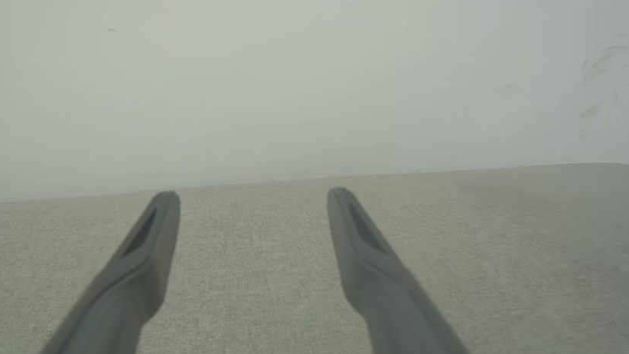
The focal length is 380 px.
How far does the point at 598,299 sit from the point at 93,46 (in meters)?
0.608

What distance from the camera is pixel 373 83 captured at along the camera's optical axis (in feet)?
2.021

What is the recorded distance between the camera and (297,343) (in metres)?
0.243

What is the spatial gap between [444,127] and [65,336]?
2.294ft

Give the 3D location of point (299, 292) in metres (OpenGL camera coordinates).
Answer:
(-0.012, -0.086, -0.282)

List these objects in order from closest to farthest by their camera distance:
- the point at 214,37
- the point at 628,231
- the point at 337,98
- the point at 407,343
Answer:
the point at 407,343
the point at 628,231
the point at 214,37
the point at 337,98

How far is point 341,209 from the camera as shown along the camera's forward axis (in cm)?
9.6

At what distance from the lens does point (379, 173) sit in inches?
27.48

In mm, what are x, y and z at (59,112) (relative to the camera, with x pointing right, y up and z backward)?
(-366, 93, -496)

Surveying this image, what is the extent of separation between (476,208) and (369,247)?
1.218 ft

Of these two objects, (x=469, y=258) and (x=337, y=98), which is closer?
(x=469, y=258)

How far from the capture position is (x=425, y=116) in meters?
0.672

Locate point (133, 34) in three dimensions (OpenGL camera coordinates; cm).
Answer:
(-24.6, 19.5, -48.1)

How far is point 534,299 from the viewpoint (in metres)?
0.300

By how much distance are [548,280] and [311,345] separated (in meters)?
0.208

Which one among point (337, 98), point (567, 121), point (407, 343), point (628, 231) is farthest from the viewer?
point (567, 121)

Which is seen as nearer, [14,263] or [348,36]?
[14,263]

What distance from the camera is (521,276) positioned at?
32.2cm

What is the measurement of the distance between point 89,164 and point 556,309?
0.592 metres

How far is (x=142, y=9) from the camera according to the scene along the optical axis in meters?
0.472

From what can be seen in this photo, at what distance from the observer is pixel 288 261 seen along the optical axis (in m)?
0.312

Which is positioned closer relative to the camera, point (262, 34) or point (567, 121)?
point (262, 34)

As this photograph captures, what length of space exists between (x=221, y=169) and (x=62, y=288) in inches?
14.10
